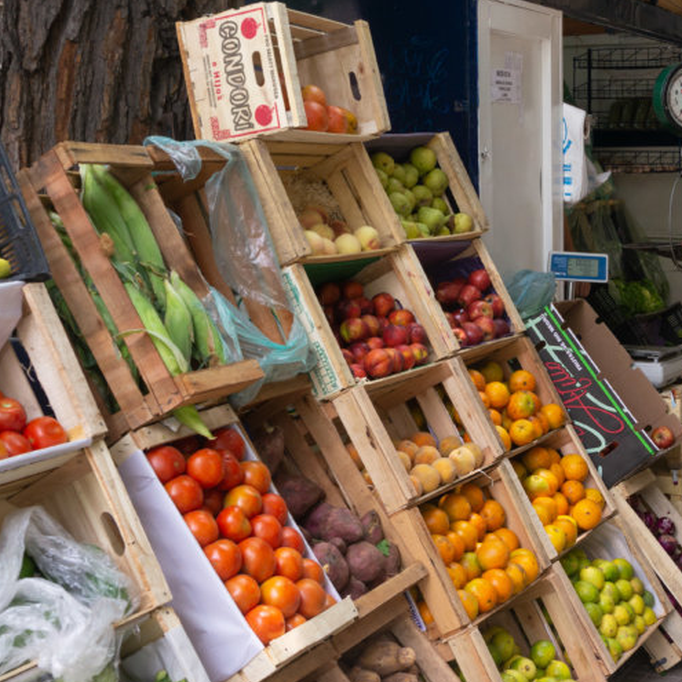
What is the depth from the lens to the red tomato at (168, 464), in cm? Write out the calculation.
Opposite edges: (158, 446), (175, 477)
Actual size across the line of sight ≈ 8.9 cm
Size in pixels = √((175 - 158)² + (477 - 446)²) = 35 px
Focal length ≈ 1090 px
Depth = focal length × actual size / size in pixels = 1090 × 8.9 / 35 = 277.2 cm
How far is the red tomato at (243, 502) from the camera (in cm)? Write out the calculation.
Opposite edges: (226, 494), (262, 511)
Actual size across the line of sight ≈ 10.2 cm
Size in pixels = √((262 - 226)² + (511 - 494)²) = 40 px
Depth = focal length × actual size / size in pixels = 1090 × 10.2 / 40 = 277.9 cm
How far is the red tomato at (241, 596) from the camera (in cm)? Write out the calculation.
Opposite edges: (234, 575), (255, 606)
Actual size across the line of sight ≈ 9.1 cm
Size in pixels = √((255 - 234)² + (606 - 575)²) = 37 px
Depth = focal length × actual size / size in pixels = 1090 × 9.1 / 37 = 268.1 cm
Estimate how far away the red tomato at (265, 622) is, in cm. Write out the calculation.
Opposite edges: (256, 605), (278, 637)
Actual size across the line of sight ≈ 9.3 cm
Size in pixels = √((278 - 256)² + (637 - 605)²) = 39 px
Depth = focal length × actual size / size in pixels = 1090 × 9.3 / 39 = 259.9 cm
